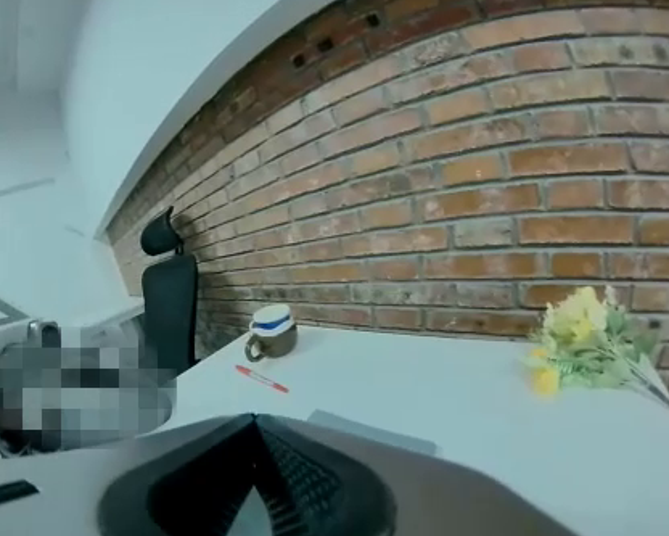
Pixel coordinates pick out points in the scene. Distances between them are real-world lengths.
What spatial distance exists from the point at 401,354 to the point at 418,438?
0.17m

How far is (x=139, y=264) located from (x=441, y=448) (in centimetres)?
192.3

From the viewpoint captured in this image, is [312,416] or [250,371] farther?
[250,371]

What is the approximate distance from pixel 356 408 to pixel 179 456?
0.29 metres

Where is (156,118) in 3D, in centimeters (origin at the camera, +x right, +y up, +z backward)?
(-54.0, 52.3, -60.5)

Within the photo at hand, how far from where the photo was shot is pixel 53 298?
1241mm

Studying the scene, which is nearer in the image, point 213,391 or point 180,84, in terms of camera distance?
point 213,391

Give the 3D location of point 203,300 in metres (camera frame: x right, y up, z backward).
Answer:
(-0.608, -0.145, -1.017)

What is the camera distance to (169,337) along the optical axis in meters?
0.79

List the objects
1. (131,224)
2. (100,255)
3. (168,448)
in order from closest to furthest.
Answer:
(168,448)
(131,224)
(100,255)

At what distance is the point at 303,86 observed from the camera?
52.9cm

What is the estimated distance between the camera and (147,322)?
89.7 centimetres

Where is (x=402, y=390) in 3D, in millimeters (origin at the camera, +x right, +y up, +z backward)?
(102, -165, -323)

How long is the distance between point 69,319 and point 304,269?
2.44 metres

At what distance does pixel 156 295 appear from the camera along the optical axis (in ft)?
2.87

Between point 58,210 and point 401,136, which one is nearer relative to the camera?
point 401,136

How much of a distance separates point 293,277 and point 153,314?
2.366 ft

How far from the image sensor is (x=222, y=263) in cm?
86.2

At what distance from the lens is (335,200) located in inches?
23.05

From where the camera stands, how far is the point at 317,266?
2.168ft

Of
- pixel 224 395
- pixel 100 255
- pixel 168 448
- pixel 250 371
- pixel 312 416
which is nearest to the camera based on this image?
pixel 168 448

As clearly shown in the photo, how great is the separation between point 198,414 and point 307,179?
1.851 ft

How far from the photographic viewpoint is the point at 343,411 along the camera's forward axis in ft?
0.97
